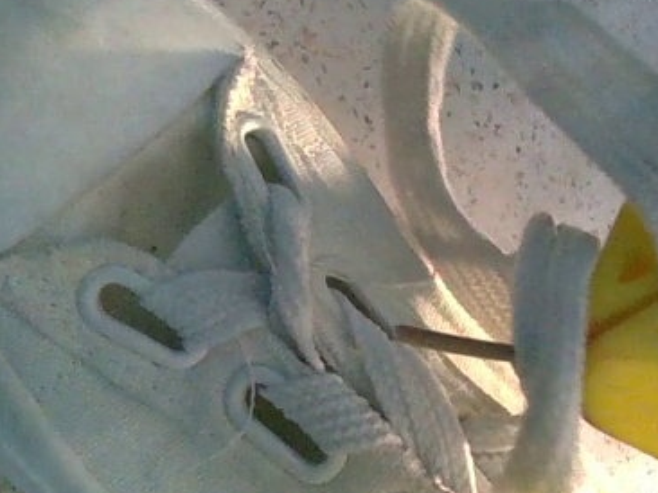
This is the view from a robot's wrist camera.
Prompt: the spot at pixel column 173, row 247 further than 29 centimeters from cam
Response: no

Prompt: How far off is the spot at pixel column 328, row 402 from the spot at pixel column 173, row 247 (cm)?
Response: That's roughly 3.9 centimeters.

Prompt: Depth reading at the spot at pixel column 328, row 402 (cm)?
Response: It's about 11.7 centimeters away.

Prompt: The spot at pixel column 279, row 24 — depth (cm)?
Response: Somewhere near 20.0 centimeters.

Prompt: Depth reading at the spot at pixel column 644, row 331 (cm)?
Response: I'd estimate 9.1 centimeters.

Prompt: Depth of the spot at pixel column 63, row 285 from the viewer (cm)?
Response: I'd estimate 11.9 centimeters.

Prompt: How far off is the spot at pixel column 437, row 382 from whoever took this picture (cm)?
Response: It's 13.1 centimeters away.

